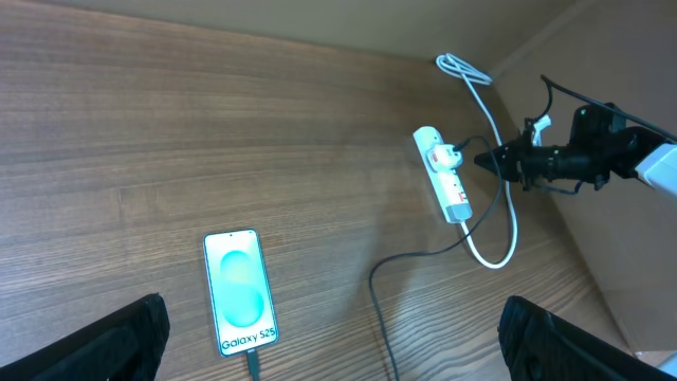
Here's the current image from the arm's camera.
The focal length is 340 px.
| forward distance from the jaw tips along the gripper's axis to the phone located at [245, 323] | 22.8 cm. |
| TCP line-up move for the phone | 11.2 cm to the left and 25.1 cm down. |
